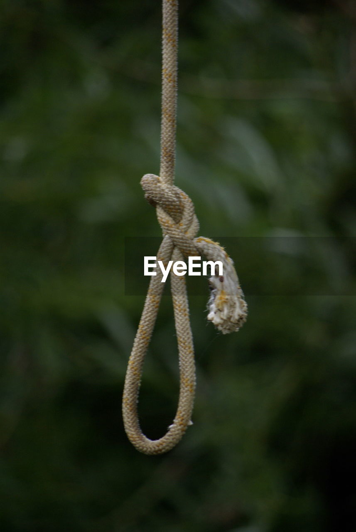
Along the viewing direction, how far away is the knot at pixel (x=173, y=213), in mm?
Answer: about 645 millimeters
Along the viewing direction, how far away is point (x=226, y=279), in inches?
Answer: about 24.3 inches
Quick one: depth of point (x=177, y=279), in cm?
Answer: about 63.2 centimeters
